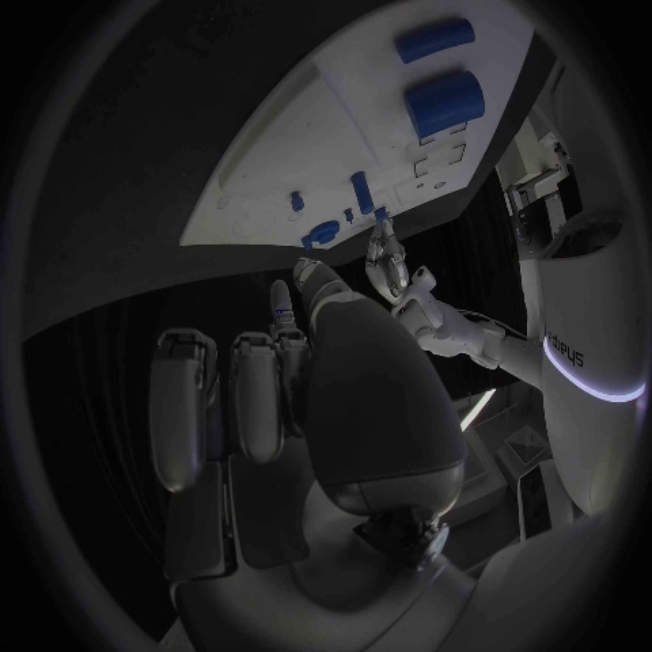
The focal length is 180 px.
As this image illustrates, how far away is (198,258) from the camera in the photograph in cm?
25.3

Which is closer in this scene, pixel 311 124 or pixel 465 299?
pixel 311 124

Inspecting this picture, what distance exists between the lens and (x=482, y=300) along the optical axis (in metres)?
1.071

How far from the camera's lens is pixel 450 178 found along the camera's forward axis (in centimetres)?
23.1

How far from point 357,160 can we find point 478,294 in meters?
1.495

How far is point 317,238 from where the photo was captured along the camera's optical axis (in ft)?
1.115

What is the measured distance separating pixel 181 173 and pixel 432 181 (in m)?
0.338

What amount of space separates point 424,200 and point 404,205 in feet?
0.170

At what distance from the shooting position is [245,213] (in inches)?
7.76

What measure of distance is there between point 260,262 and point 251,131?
324 millimetres

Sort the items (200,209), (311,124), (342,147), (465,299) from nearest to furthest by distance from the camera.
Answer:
(311,124), (342,147), (200,209), (465,299)

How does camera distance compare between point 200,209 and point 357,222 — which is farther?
point 357,222

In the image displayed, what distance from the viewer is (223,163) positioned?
0.115m

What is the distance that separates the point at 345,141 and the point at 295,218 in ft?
0.493

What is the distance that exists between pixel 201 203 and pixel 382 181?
0.235 meters

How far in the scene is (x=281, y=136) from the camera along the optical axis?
0.330 feet

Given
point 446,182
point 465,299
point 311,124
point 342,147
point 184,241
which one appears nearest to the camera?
point 311,124

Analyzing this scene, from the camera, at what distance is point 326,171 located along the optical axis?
6.18 inches

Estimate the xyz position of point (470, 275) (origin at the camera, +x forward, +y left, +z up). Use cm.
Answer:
(109.6, -113.4, 30.3)

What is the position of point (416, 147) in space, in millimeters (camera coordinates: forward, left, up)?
(146, -102, 154)

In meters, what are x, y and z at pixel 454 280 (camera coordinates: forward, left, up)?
(1.183, -1.032, 0.276)

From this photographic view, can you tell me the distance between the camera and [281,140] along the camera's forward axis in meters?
0.104

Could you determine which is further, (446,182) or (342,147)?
(446,182)
